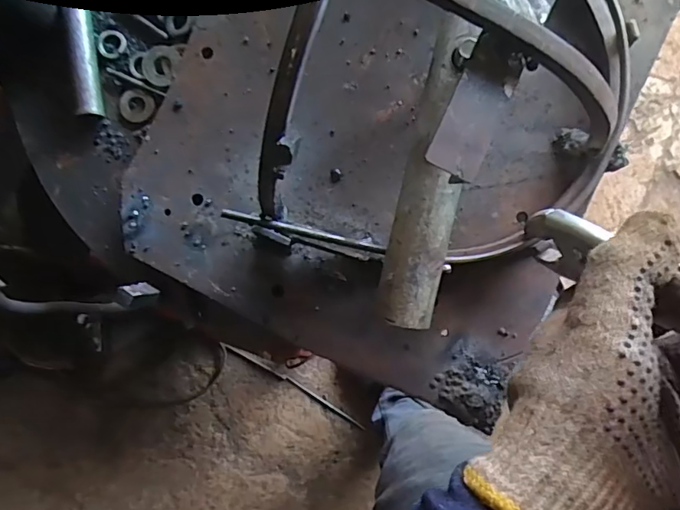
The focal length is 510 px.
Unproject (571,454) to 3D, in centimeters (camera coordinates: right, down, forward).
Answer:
(8.6, 7.4, 18.8)

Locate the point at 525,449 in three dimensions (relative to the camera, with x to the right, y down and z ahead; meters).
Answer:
(0.072, 0.076, 0.198)

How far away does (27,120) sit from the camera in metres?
0.36

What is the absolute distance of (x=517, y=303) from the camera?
318mm

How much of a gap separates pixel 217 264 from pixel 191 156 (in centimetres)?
7.2

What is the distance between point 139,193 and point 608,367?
0.933 feet

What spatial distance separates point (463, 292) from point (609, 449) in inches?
5.71

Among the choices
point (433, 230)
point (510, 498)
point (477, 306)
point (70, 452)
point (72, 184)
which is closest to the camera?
point (510, 498)

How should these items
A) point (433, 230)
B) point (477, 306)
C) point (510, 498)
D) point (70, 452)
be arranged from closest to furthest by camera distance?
point (510, 498) → point (433, 230) → point (477, 306) → point (70, 452)

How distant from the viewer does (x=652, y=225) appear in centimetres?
20.8

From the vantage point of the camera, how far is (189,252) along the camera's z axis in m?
0.33

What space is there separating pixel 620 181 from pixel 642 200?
64 mm

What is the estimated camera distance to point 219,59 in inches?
13.16

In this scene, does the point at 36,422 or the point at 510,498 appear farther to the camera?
the point at 36,422

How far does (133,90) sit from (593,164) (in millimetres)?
306

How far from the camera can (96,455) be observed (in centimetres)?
113.0

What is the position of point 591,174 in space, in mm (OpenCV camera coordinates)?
(152, -49, 307)

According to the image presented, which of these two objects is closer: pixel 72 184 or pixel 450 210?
pixel 450 210

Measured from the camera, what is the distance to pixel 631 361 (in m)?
0.19

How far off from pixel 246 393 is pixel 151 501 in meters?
0.32

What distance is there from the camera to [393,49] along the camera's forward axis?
32.9 centimetres

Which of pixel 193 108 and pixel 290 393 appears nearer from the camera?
pixel 193 108

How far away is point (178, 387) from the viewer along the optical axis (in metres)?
1.15
